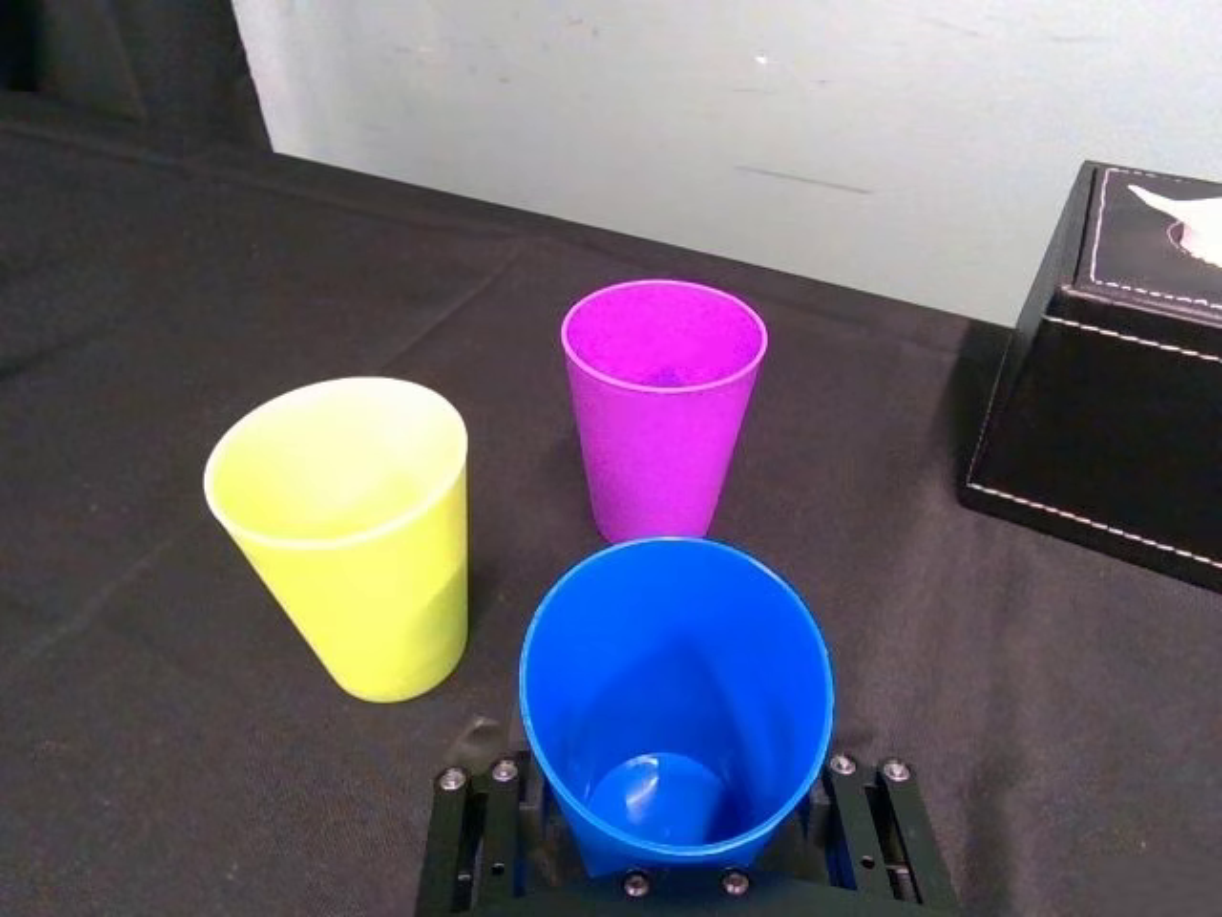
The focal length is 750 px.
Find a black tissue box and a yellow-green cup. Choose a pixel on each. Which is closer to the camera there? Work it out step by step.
Black tissue box: at (1100, 438), depth ≈ 25.1 cm
Yellow-green cup: at (337, 482), depth ≈ 22.0 cm
Compare the depths: 22.0 < 25.1
Answer: yellow-green cup
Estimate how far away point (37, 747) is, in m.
0.215
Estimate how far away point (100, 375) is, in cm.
35.1
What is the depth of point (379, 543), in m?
0.169
